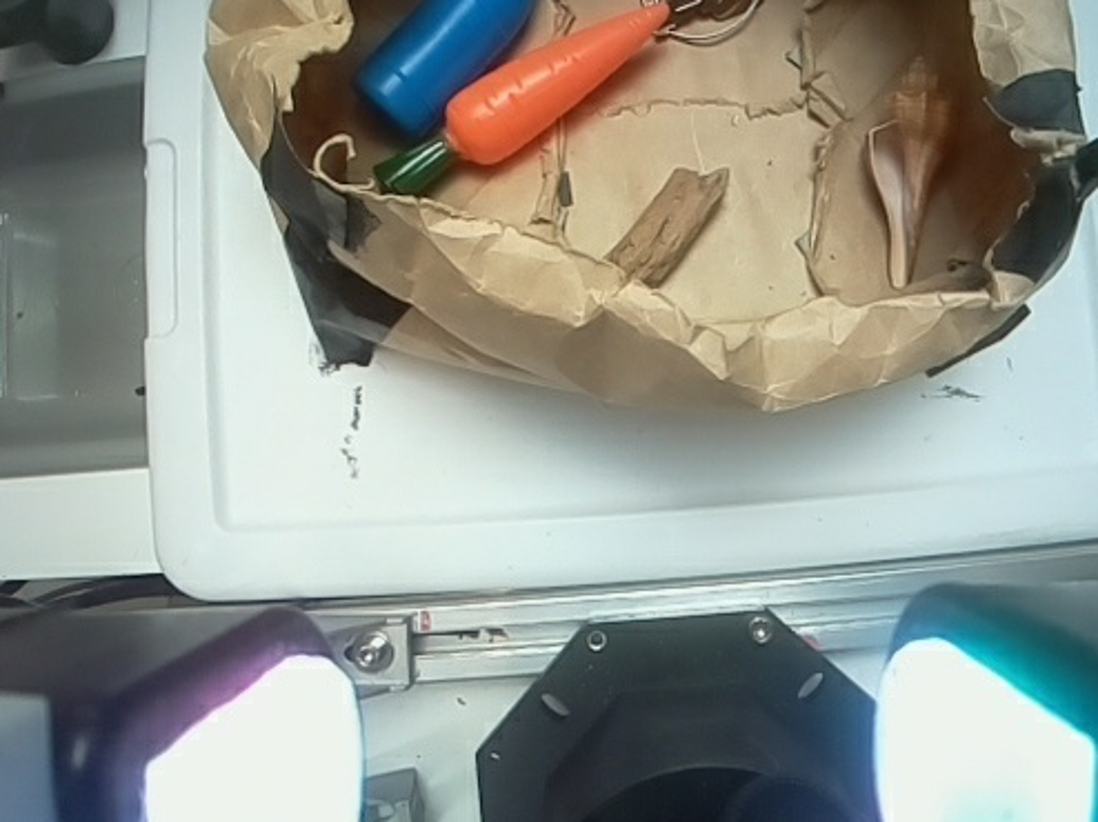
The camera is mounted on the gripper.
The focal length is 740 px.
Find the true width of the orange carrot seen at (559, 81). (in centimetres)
2.7 cm

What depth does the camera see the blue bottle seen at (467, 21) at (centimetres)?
27.3 cm

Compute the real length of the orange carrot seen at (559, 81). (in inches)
3.9 in

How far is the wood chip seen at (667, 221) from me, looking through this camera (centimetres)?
29.7 cm

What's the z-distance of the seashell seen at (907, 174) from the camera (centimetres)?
28.5 cm

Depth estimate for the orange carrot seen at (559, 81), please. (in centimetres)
27.6 cm

